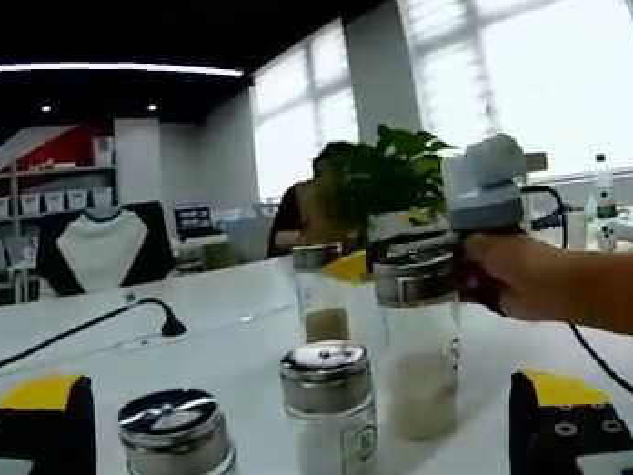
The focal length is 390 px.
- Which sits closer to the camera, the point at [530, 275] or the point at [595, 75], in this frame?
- The point at [530, 275].
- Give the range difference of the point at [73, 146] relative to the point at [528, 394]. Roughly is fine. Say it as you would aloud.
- Four hundred nineteen centimetres.
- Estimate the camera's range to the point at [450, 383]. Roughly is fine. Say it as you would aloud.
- Twenty-three centimetres.
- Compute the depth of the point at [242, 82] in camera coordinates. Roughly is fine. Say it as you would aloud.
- Four hundred forty-seven centimetres.
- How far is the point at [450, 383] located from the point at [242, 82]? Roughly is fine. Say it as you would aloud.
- Four hundred eighty-one centimetres.
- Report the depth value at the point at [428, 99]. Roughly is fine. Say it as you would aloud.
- Two hundred sixty-five centimetres.
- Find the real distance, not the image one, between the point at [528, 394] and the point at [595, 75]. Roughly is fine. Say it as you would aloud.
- Two hundred forty-eight centimetres.
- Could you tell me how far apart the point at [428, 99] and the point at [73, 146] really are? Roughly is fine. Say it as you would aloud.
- Four hundred forty-one centimetres.
